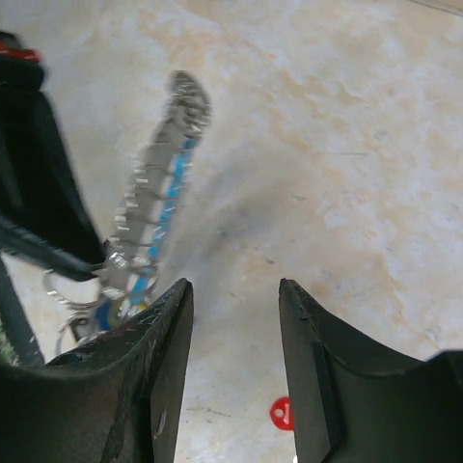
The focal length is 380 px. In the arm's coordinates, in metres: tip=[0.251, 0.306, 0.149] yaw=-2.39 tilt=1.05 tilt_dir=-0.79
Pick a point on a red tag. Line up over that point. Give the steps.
Red tag: pixel (281, 414)
Going straight down, the gripper lands at: (248, 294)
Error right in the image ~ 0.023 m
Error up in the image ~ -0.085 m
Image right, in the arm's axes = (cos(yaw), sin(yaw)) = (cos(-2.39), sin(-2.39)) = (-0.731, -0.683)
Image up, in the arm's axes = (-sin(yaw), cos(yaw)) = (0.683, -0.731)
Move = error right * image right + error up * image up = 0.023 * (-0.731, -0.683) + (-0.085) * (0.683, -0.731) = (-0.075, 0.046) m
Target = tip + move = (0.251, 0.306) + (-0.075, 0.046) = (0.176, 0.352) m
Length of the move = sqrt((-0.075)**2 + 0.046**2) = 0.088 m
Lined up before the move (within 0.02 m)? 0.088 >= 0.02, so no
